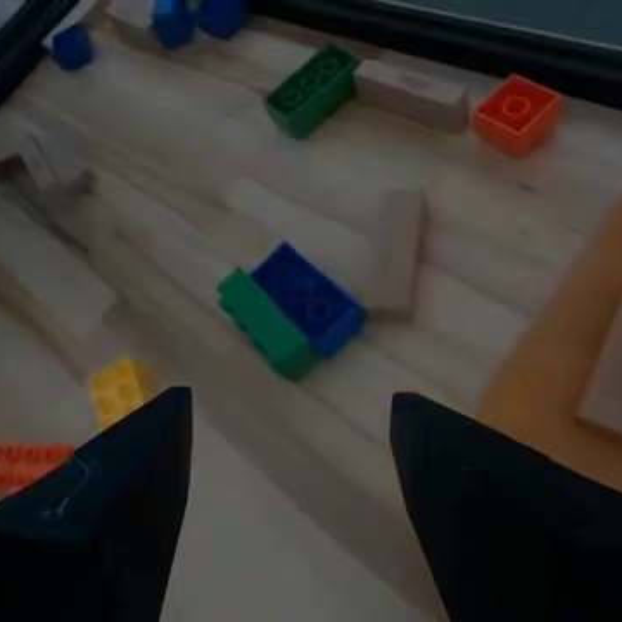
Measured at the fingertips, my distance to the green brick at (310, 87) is 0.317 m.
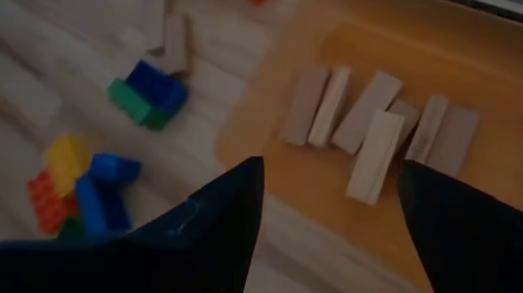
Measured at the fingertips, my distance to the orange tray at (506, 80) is 0.233 m.
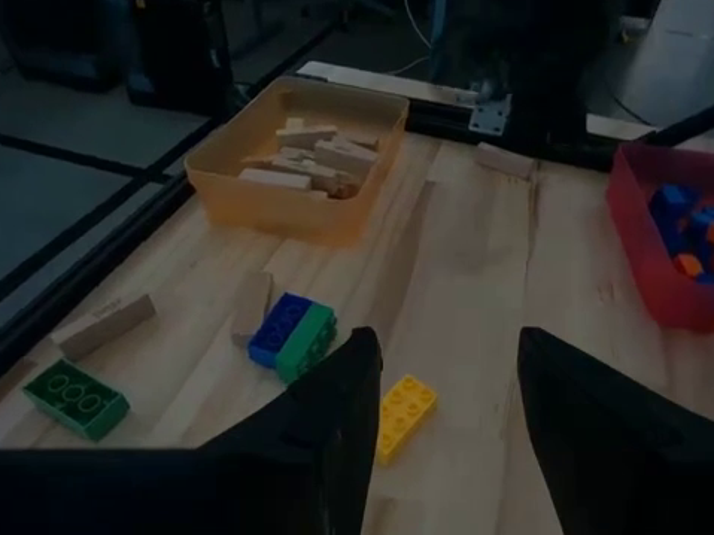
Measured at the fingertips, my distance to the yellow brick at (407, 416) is 0.262 m.
